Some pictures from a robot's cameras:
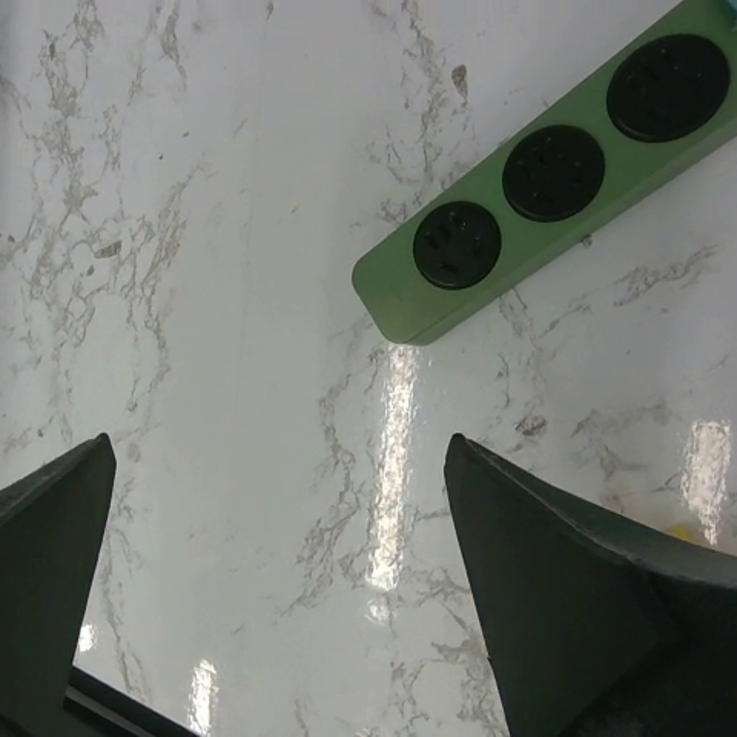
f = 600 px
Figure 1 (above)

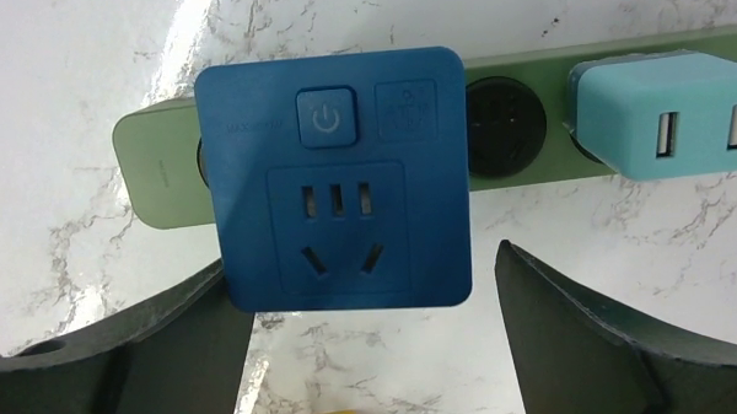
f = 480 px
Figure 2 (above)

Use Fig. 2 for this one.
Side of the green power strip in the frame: left.
